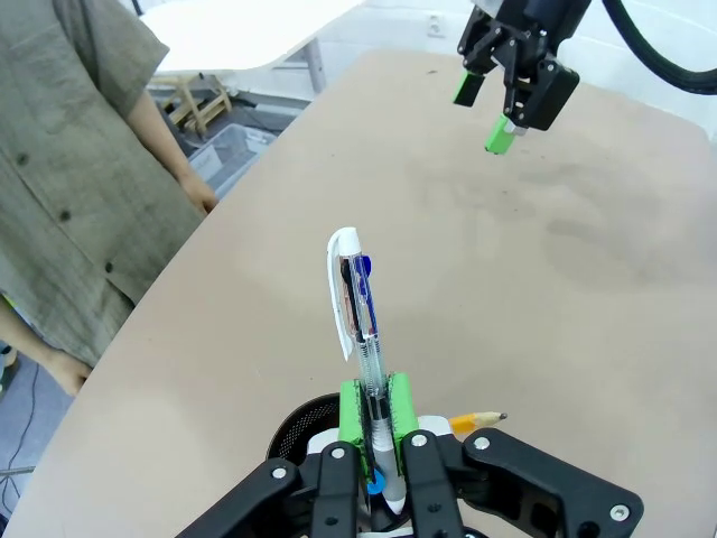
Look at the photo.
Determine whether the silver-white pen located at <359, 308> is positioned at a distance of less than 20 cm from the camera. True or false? True
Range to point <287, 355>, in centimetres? I'd estimate 31.7 cm.
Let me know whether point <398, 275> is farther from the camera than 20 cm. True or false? True
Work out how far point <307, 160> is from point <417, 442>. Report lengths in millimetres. Estimated: 382 mm.
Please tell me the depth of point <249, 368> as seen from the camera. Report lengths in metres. About 0.314 m from the camera.
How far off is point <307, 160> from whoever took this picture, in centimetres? Point <307, 160> sits about 43.2 cm away.
